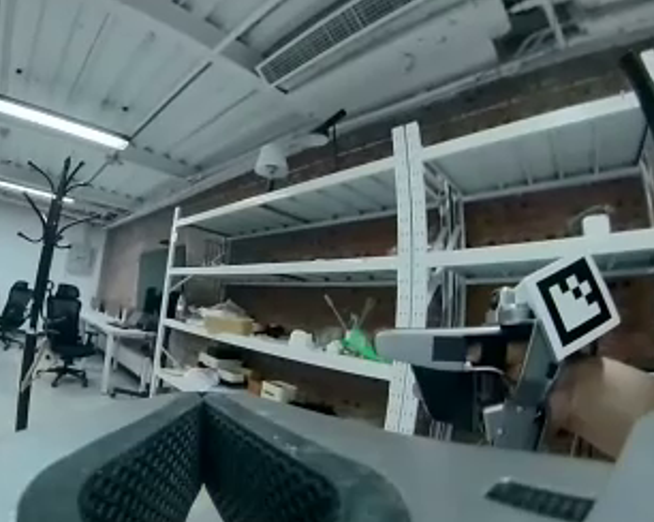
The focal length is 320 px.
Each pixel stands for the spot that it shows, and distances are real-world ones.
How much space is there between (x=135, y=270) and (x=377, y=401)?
4014 mm

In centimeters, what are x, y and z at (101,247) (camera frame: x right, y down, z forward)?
(-440.8, -23.8, 532.5)

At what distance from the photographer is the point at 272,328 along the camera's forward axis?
2082mm

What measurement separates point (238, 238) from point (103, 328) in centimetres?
197.9

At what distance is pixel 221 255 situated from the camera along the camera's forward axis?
9.915ft

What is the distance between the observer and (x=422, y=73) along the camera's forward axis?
1.87 m

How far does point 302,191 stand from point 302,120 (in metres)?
1.39

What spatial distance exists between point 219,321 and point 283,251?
0.90m

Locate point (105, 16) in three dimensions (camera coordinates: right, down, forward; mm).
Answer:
(-1252, -1599, 1376)

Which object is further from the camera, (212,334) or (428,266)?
(212,334)

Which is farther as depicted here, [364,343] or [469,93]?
[469,93]

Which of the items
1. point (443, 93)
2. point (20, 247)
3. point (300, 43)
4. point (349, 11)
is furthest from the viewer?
point (20, 247)

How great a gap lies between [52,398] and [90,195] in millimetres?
3439

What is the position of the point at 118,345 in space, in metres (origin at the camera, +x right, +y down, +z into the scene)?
(-3.012, 1.366, 4.077)

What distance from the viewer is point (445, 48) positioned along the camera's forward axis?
1648 millimetres

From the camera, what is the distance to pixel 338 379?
218.2 centimetres

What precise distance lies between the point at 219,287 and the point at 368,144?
1.87 m

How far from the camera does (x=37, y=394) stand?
2219mm

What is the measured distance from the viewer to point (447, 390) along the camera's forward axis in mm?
304

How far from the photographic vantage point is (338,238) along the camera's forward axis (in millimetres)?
2350

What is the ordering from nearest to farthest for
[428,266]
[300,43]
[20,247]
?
[428,266]
[300,43]
[20,247]

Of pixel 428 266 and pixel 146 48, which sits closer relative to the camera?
pixel 428 266

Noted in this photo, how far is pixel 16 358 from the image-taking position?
2.95m
